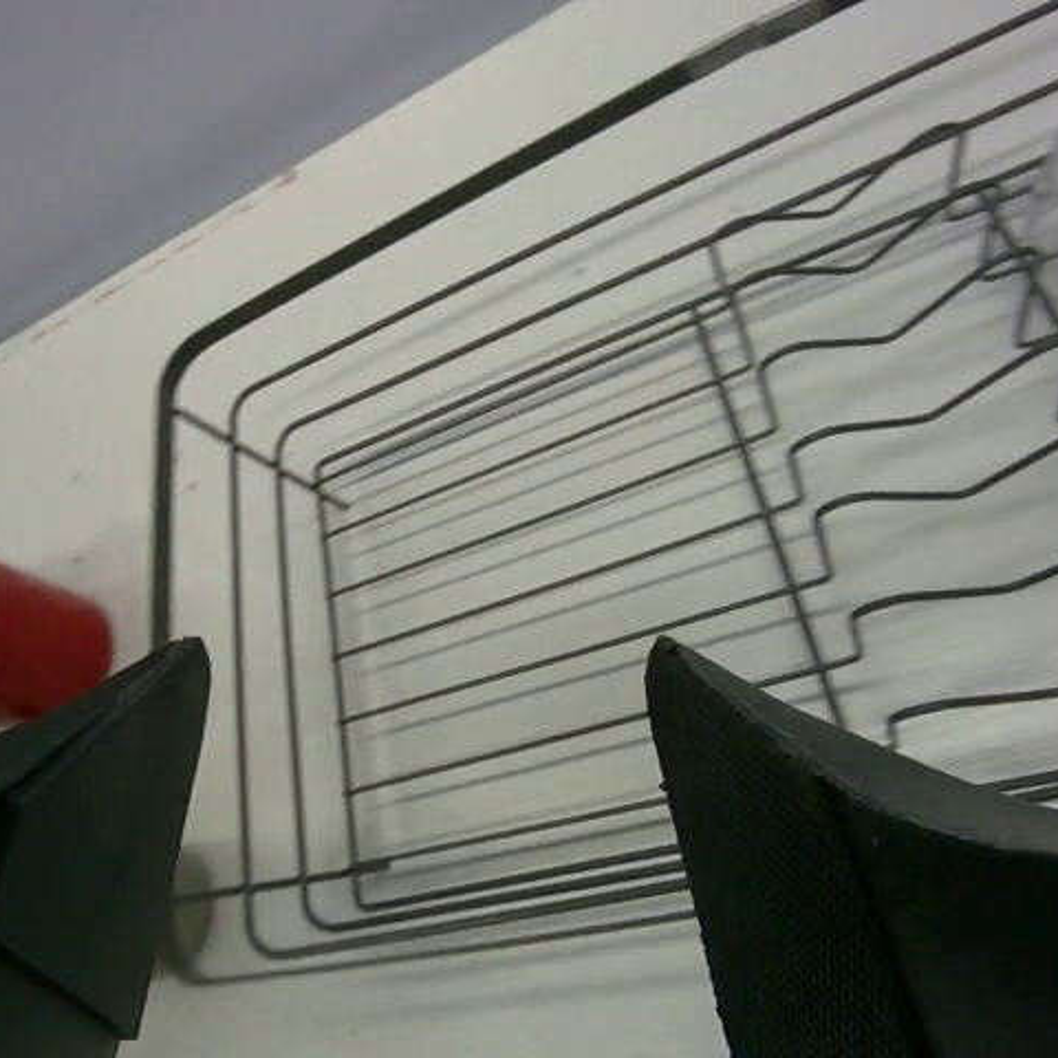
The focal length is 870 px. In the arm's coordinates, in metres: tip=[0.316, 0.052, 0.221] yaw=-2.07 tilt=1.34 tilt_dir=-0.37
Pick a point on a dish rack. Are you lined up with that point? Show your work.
Dish rack: at (796, 439)
Where the gripper would land if it went straight down: (704, 800)
Offset right in the picture ≈ 0.055 m
Offset up in the picture ≈ 0.134 m
Picture right, in the arm's axes = (cos(yaw), sin(yaw)) = (cos(-2.07), sin(-2.07)) = (-0.479, -0.878)
Picture up, in the arm's axes = (-sin(yaw), cos(yaw)) = (0.878, -0.479)
Move = offset right × picture right + offset up × picture up = 0.055 × (-0.479, -0.878) + 0.134 × (0.878, -0.479) = (0.091, -0.112) m
Target = tip + move = (0.316, 0.052) + (0.091, -0.112) = (0.407, -0.060) m
Length of the move = √(0.091² + (-0.112)²) = 0.144 m
Lined up (within 0.02 m)? 0.144 ≥ 0.02, so no
